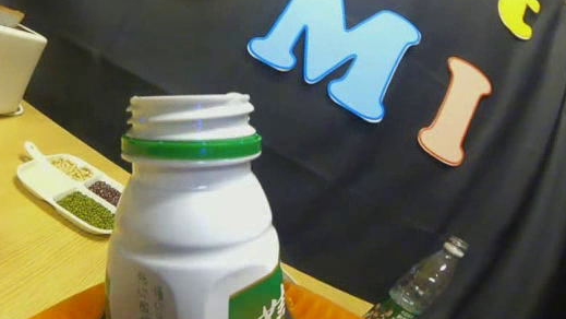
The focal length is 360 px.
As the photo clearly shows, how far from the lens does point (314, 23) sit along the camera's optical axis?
73.0 cm

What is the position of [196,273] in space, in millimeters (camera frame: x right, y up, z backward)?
(-20, -32, -81)

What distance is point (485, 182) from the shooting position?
2.773 feet

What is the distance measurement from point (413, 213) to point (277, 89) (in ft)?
1.539

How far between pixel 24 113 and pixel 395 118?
76.9cm

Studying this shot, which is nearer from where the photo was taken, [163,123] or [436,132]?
[163,123]

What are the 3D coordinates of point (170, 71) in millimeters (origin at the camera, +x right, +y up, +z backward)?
(-227, 210, -693)

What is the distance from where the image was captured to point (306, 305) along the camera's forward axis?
12.2 cm

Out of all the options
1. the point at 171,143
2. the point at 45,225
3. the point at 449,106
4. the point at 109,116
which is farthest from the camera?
the point at 449,106

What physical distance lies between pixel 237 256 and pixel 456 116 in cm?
87.0

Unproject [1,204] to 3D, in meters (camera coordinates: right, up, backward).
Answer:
(-0.271, -0.057, -0.270)

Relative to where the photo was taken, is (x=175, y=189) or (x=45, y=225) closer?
(x=175, y=189)

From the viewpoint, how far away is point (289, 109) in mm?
746

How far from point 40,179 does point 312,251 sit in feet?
2.023

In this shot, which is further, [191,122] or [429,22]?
[429,22]

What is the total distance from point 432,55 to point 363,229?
19.63 inches

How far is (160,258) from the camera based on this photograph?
8.1cm

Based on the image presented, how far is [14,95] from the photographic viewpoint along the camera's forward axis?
43.9 cm

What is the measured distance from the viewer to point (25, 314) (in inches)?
6.80

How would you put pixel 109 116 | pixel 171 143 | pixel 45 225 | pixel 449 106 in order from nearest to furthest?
pixel 171 143, pixel 45 225, pixel 109 116, pixel 449 106

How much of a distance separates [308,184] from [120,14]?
1.935ft

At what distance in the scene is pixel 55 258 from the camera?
25.0 centimetres

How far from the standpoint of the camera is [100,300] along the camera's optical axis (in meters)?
0.109
